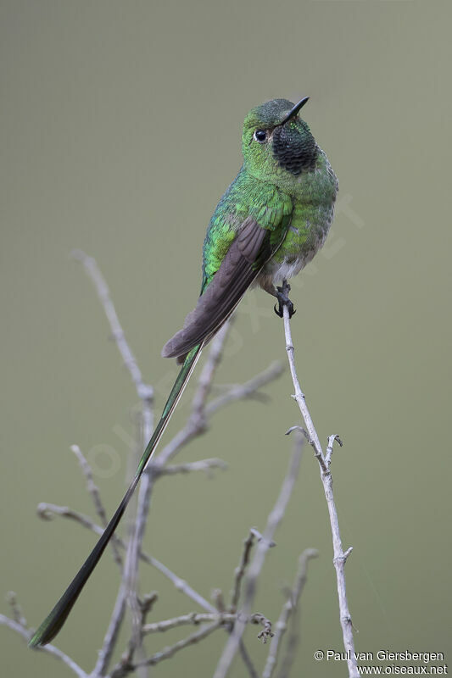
Depth of the surface at column 289, row 162 from the viewer (meters)? Leave out the unit.
Answer: 0.314
distance camera the green hummingbird at column 241, row 262
Give it in meters. Leave out the unit.
Answer: 0.308
How far away does the surface at column 287, row 237 sit from the point where this was shot (meters)? Leave out the unit.
Answer: 0.322
Looking at this photo, what's the depth of the surface at column 313, row 242 (meters)? Leave out the unit.
Answer: 0.323
